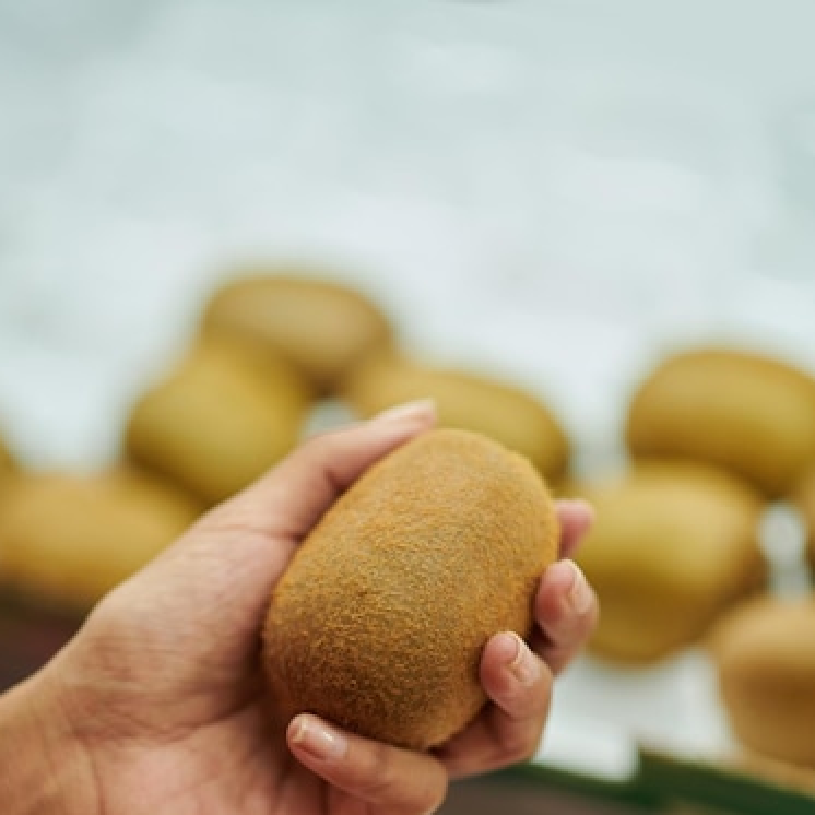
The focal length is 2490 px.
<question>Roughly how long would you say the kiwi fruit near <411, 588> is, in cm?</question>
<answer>6.5cm</answer>
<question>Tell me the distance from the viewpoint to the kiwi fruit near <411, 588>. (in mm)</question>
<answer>492mm</answer>
